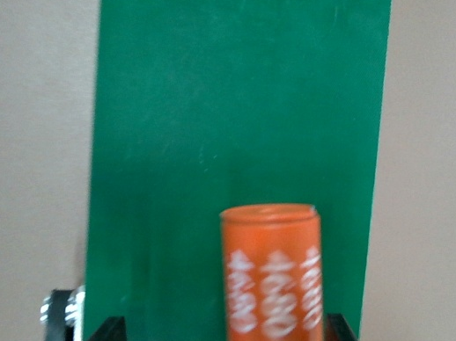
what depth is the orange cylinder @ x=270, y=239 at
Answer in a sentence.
The estimated depth of the orange cylinder from the camera is 14.1 cm.
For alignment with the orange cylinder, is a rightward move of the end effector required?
Yes
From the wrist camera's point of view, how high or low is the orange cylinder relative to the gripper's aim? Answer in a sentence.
For the arm to point straight at the orange cylinder, its up/down shift in the gripper's own frame is 4.5 cm up.
